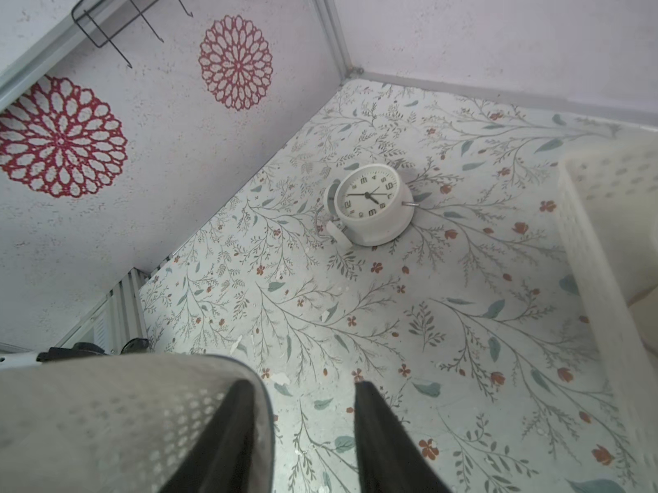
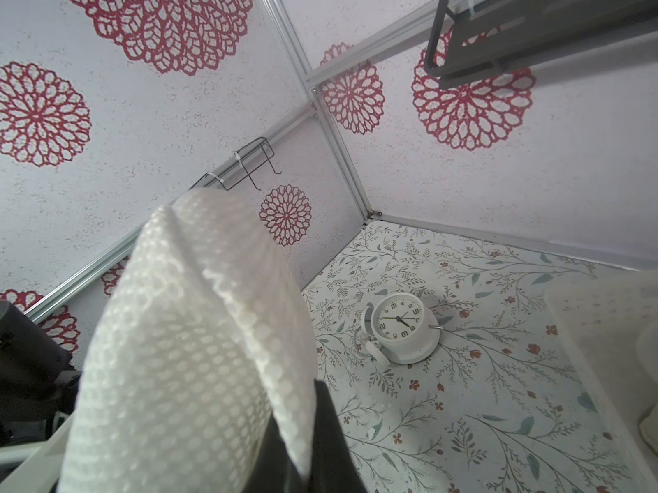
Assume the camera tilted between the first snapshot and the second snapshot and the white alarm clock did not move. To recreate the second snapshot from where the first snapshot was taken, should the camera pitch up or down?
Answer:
up
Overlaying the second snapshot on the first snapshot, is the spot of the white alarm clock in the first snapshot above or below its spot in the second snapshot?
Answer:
above
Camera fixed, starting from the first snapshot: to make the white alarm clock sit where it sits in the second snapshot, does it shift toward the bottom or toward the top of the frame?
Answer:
toward the bottom
